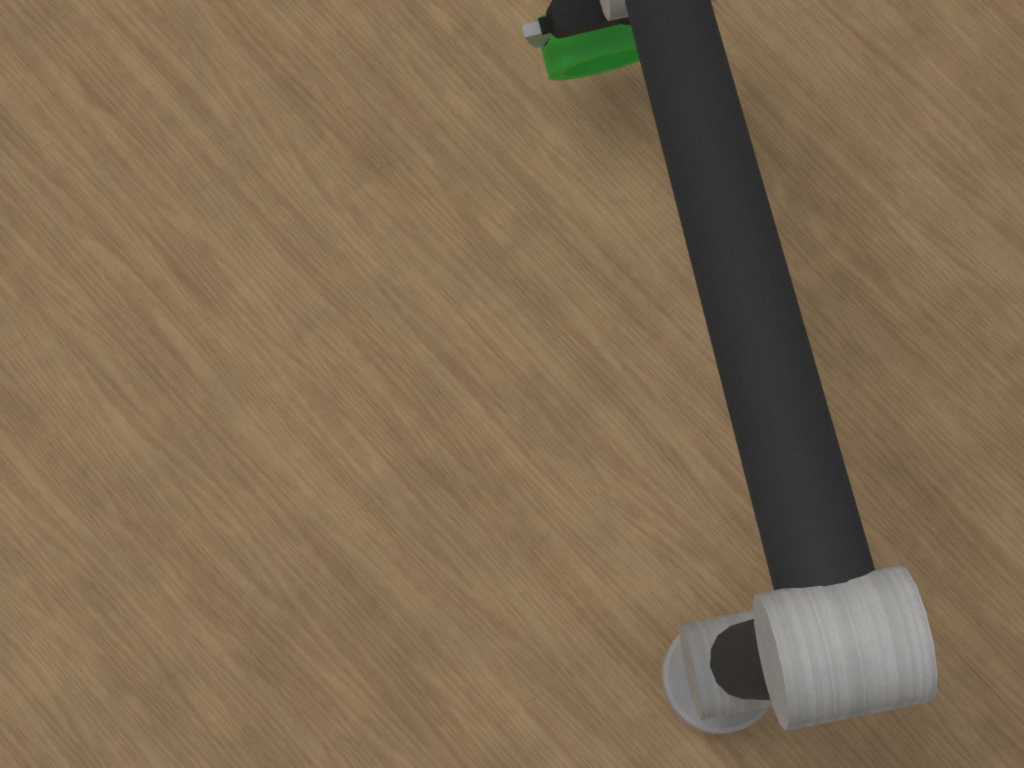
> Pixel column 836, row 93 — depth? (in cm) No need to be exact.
approx. 177cm
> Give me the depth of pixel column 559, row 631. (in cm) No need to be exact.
approx. 166cm
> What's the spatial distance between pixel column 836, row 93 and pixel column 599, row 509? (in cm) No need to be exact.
approx. 46cm
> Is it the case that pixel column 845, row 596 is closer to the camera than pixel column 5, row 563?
yes
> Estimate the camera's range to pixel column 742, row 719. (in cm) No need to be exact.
approx. 161cm
